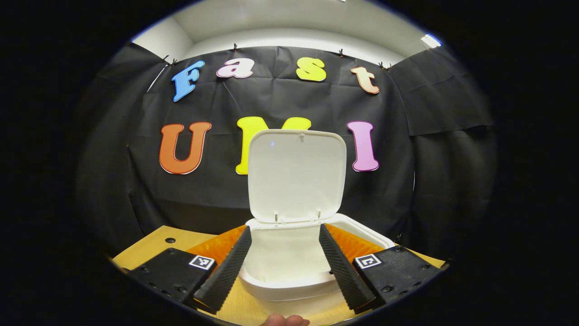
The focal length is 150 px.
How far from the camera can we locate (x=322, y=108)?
675 millimetres

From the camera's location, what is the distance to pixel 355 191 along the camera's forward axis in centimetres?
68.2

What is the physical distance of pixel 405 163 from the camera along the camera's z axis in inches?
24.32

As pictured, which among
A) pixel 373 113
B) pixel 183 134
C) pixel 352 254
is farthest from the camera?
pixel 373 113

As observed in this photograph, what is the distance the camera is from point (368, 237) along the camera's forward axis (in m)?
0.171

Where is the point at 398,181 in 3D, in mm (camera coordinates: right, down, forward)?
(609, 95, 617)

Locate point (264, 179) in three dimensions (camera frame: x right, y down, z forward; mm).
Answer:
(-40, 26, 245)

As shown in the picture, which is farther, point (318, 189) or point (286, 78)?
point (286, 78)

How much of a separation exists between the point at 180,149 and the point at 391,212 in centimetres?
117.8

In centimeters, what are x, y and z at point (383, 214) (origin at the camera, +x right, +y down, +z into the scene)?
(54.3, 30.9, 64.2)

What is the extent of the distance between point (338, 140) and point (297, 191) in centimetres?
13.0

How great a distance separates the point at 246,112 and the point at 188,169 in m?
0.408

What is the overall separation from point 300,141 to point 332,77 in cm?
78.2

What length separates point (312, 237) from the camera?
0.859 feet

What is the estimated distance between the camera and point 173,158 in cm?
53.9

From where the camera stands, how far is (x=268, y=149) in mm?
236

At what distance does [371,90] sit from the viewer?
720 mm

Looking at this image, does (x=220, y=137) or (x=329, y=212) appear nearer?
(x=329, y=212)

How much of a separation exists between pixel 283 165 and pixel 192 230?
65.8cm

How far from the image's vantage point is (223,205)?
56.5 cm

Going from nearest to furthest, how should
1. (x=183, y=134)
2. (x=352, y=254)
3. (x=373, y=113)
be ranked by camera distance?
(x=352, y=254)
(x=183, y=134)
(x=373, y=113)

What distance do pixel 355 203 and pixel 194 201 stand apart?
80.5 centimetres

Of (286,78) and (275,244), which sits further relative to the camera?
(286,78)
